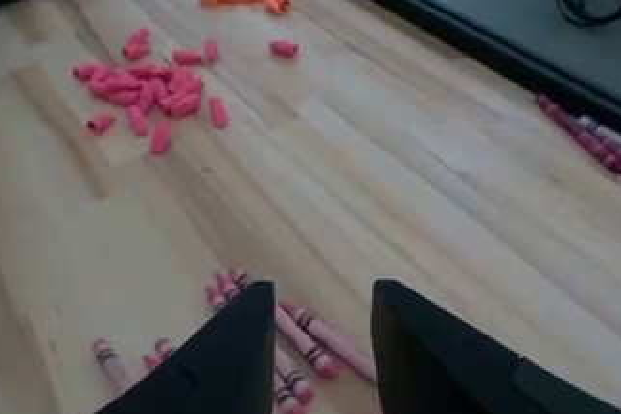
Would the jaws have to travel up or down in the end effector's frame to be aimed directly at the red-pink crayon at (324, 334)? down
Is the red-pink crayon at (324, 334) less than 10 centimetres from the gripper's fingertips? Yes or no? no
